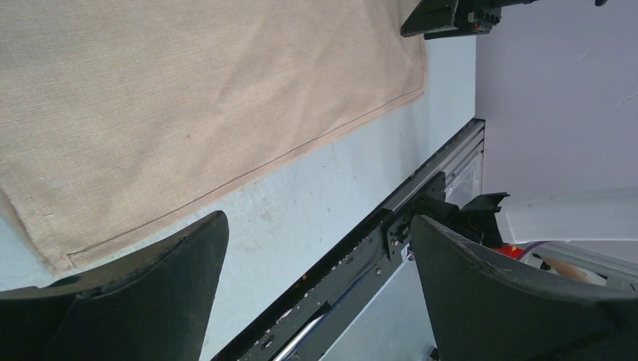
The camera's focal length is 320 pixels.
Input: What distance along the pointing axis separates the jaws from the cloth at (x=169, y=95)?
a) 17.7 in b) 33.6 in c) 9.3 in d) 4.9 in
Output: d
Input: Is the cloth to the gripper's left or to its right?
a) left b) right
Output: a
